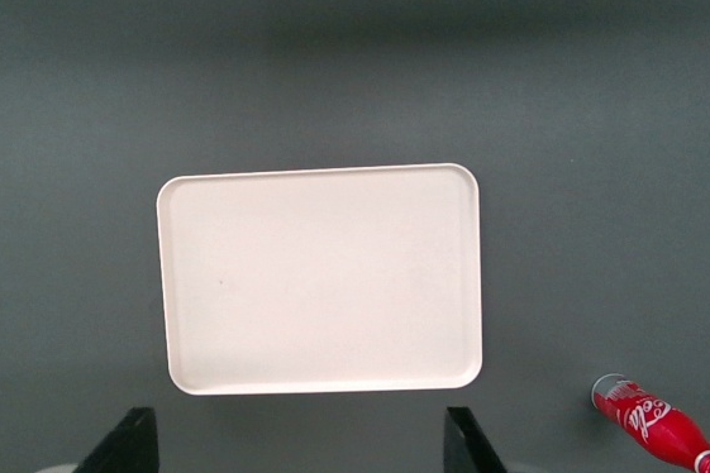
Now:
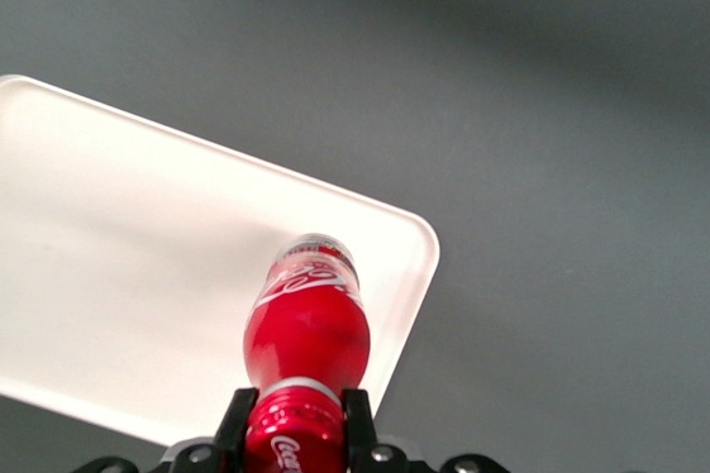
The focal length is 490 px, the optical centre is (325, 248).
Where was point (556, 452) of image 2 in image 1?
[629, 293]
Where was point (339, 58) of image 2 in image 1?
[361, 87]
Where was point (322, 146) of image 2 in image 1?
[371, 144]
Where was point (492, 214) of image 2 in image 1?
[501, 142]
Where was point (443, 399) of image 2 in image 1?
[526, 284]
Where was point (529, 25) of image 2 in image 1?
[470, 18]
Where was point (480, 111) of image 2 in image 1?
[462, 81]
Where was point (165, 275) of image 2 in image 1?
[302, 269]
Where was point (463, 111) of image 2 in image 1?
[452, 86]
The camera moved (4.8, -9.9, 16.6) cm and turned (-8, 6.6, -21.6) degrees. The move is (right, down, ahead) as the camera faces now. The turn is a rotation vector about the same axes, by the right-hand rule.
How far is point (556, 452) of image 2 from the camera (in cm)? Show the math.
Same point in image 1: (629, 293)
Lens distortion: small
With the camera's turn undone = (629, 293) rotated by (8, -6.6, 21.6) degrees = (530, 316)
Disparity in y = 316 − 452 = -136 px
Pixels from centre = 316 − 248 = 68 px
Depth = (focal length × move down − pixels from centre × move ahead) / disparity = (490 × (-9.9) − 68 × 16.6) / (-136) = (-4851 − 1128.8) / (-136) = -5979.8 / (-136) = 44.0 cm
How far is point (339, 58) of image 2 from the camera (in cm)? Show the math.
Same point in image 1: (361, 87)
Lens distortion: small
With the camera's turn undone = (361, 87) rotated by (8, -6.6, 21.6) degrees = (379, 26)
Disparity in x = 379 − 339 = 40 px
Pixels from centre = 379 − 325 = 54 px
Depth = (focal length × move right − pixels from centre × move ahead) / disparity = (490 × 4.8 − 54 × 16.6) / 40 = (2352 − 896.4) / 40 = 1455.6 / 40 = 36.4 cm
